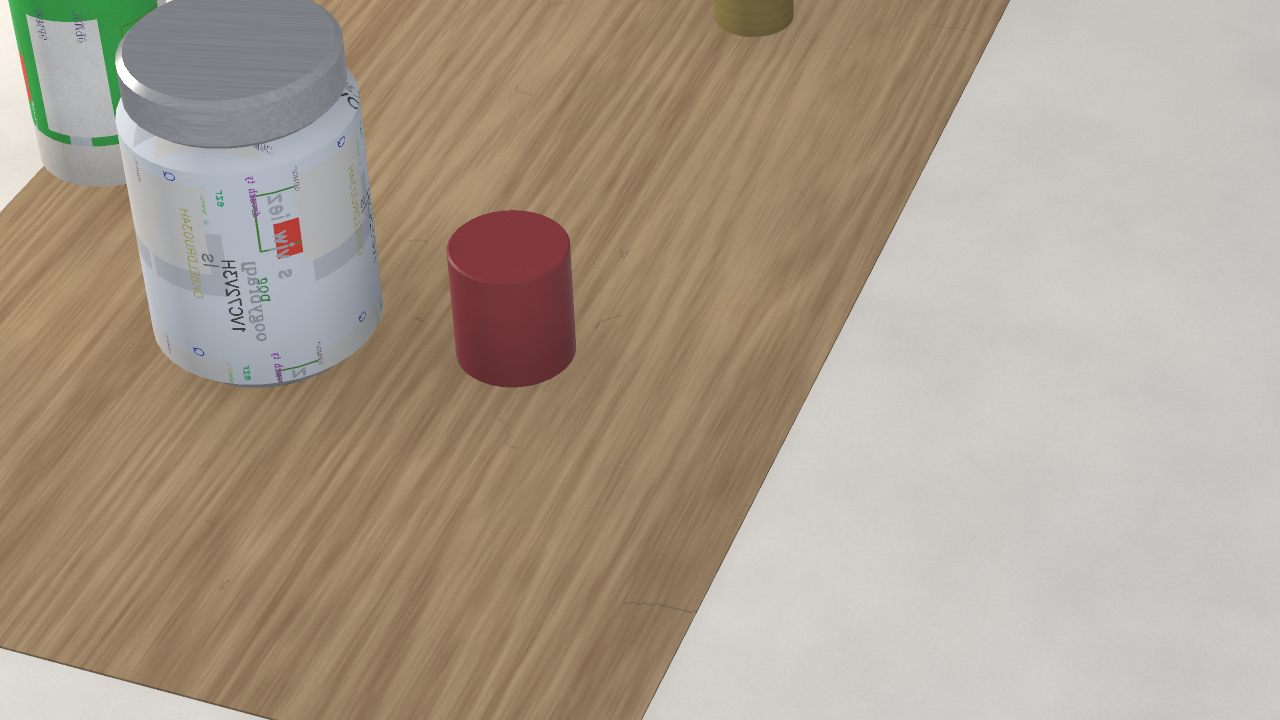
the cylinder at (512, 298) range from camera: 74.4cm.
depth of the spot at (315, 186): 72.8cm.
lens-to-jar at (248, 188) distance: 71.8cm.
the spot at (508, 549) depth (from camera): 71.3cm.
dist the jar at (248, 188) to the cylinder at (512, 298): 7.8cm.
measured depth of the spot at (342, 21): 91.7cm.
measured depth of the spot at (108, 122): 83.2cm.
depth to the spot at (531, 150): 85.5cm.
